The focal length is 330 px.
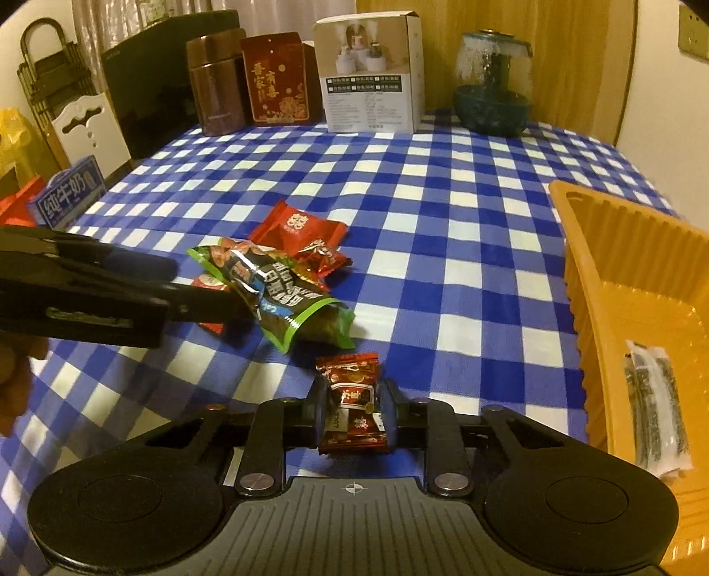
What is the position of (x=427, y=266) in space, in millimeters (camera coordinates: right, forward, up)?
(56, 239, 30)

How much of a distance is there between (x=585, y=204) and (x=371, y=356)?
19.0cm

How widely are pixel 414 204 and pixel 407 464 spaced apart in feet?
0.760

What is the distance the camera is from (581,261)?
139 mm

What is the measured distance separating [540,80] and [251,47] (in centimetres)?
49.0

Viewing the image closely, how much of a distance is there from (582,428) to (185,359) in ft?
0.812

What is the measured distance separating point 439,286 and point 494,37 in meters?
0.385

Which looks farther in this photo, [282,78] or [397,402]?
[282,78]

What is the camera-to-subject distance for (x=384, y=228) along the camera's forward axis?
0.898 feet

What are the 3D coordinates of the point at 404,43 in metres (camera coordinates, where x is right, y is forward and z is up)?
(0.068, 0.325, 0.338)

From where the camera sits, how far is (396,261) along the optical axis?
9.63 inches

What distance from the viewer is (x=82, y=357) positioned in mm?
200

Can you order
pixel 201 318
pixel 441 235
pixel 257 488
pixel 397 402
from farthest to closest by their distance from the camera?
1. pixel 441 235
2. pixel 201 318
3. pixel 397 402
4. pixel 257 488

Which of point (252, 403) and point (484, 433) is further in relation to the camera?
point (252, 403)

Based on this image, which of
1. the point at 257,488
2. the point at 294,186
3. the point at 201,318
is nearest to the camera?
the point at 257,488

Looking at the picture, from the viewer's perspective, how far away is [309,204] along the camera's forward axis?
31.4 cm

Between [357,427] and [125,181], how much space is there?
20.95 inches

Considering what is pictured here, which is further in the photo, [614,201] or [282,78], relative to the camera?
[282,78]

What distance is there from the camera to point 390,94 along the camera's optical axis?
38.8cm

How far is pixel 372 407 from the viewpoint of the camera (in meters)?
0.131

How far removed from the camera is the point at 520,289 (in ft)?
0.709

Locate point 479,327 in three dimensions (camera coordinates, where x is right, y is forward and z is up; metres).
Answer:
(0.080, 0.197, -0.013)

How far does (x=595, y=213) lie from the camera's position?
18.8cm
